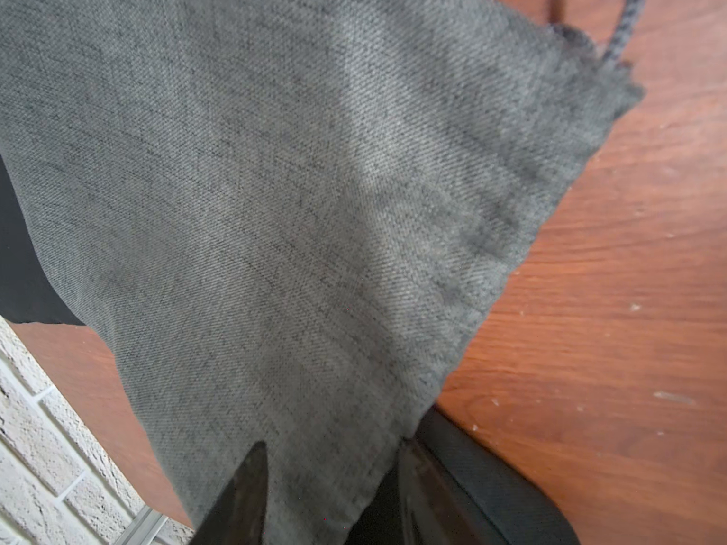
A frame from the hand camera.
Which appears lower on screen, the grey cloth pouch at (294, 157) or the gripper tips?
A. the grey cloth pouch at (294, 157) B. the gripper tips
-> B
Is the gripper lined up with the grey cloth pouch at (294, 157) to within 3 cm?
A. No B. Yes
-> A
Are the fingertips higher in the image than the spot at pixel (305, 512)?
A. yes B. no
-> A
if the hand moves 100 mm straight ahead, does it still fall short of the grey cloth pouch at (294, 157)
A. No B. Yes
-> A
